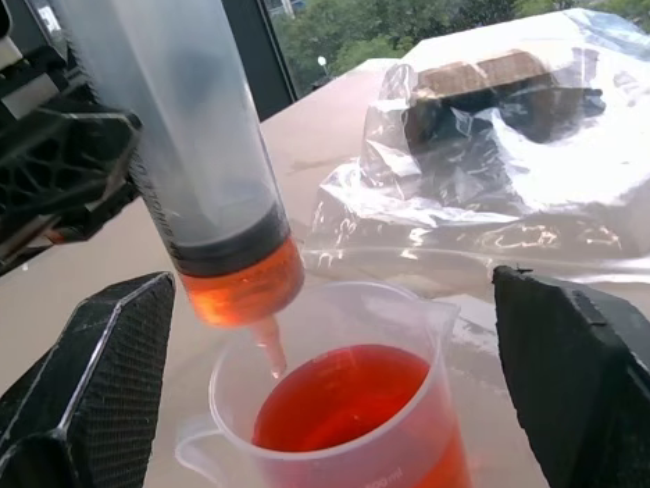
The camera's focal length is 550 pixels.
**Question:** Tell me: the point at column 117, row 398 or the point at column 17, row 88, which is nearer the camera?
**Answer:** The point at column 117, row 398 is closer to the camera.

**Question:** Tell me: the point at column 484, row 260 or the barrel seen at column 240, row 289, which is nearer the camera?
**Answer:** The barrel seen at column 240, row 289 is closer to the camera.

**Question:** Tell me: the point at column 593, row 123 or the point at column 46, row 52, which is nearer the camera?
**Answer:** The point at column 46, row 52 is closer to the camera.

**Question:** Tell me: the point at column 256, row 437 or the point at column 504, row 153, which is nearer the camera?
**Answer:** The point at column 256, row 437 is closer to the camera.

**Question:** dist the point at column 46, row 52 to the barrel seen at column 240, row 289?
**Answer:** ~10.5 cm

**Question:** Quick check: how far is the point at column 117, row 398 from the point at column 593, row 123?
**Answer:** About 40.6 cm.

